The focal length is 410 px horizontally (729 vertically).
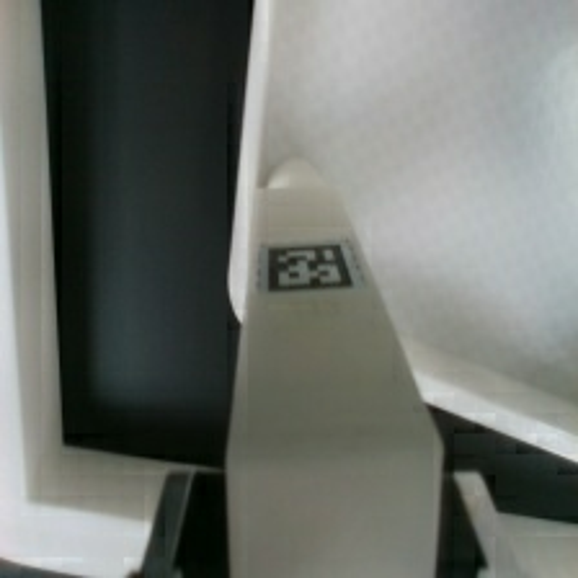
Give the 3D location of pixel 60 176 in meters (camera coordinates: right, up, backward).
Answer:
(-0.111, 0.029, -0.196)

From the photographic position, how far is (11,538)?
193 mm

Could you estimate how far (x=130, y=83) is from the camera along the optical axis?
187 millimetres

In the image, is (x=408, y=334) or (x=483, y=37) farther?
(x=408, y=334)

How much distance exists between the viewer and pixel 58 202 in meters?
0.197

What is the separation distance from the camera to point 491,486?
0.706ft

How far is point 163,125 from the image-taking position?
0.190 metres

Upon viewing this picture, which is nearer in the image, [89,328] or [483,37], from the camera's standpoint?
[483,37]

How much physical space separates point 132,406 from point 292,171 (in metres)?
0.109

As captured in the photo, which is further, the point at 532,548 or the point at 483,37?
the point at 532,548

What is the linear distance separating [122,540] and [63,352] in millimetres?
64

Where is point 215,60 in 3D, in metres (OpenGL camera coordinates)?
(-0.035, 0.057, -0.184)

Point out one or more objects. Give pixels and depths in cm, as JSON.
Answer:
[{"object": "white slab", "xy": [439, 207], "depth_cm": 19.1}]

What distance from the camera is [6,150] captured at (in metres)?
0.167

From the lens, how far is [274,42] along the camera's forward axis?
7.14 inches

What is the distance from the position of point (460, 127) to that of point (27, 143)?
19.3cm

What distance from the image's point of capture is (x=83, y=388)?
0.213 meters

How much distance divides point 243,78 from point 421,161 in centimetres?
8.4
